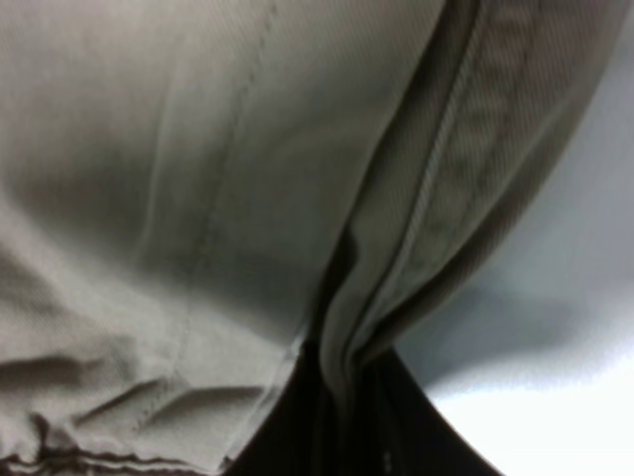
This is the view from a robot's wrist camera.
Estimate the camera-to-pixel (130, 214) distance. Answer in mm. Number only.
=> 118
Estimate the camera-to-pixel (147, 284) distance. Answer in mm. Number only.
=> 124
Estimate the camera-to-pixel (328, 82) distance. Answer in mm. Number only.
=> 97
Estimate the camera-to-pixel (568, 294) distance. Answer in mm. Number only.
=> 106
